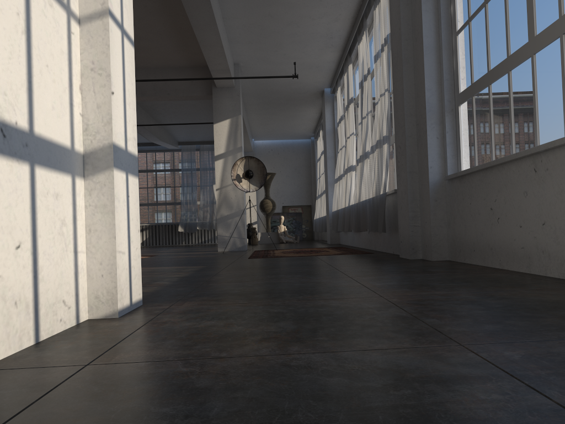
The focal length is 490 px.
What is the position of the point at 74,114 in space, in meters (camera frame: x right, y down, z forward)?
(-1.01, -0.48, 2.15)

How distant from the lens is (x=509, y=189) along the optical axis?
371 cm

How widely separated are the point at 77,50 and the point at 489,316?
2.11m

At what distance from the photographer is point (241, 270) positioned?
4.81 meters

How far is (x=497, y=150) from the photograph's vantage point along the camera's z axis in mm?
4131

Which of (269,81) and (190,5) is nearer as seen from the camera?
(190,5)

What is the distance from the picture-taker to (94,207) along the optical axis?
223cm

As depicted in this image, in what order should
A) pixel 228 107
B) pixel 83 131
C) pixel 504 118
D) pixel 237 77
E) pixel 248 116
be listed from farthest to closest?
pixel 248 116 > pixel 228 107 > pixel 237 77 > pixel 504 118 > pixel 83 131

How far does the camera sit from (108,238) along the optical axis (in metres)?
2.23

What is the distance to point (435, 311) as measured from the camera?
81.8 inches

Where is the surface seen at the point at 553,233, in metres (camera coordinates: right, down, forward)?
(1.61, 0.07, 3.15)

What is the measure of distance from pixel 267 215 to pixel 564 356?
15.0 m

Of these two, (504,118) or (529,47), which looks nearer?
(529,47)

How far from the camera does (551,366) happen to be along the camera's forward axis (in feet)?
4.00

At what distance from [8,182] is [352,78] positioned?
873 centimetres

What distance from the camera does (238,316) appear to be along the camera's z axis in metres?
2.13

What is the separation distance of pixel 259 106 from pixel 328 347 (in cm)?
1304

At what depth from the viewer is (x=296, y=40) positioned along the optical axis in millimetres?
9220

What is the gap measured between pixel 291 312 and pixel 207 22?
6.13m

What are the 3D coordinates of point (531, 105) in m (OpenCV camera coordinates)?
(1.67, -0.86, 3.57)

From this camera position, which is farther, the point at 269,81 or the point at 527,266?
the point at 269,81

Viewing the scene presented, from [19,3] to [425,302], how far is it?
2.03 metres

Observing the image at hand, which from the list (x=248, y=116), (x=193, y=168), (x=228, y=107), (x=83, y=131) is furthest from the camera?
(x=193, y=168)
